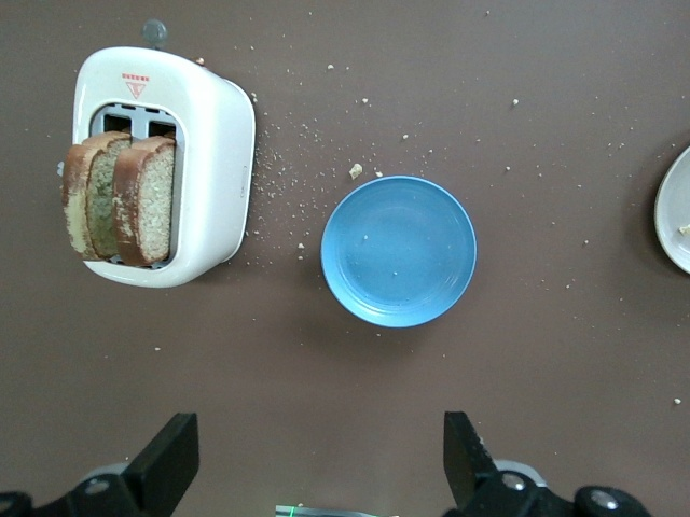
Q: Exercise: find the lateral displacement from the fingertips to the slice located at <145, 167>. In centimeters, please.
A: 14.9 cm to the left
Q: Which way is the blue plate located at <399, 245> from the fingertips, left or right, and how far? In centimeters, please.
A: 7.6 cm to the right
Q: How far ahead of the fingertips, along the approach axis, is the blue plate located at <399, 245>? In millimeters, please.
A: approx. 390 mm
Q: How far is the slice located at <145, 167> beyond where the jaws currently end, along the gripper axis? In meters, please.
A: approx. 0.172 m
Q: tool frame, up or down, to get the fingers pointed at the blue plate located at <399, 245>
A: up
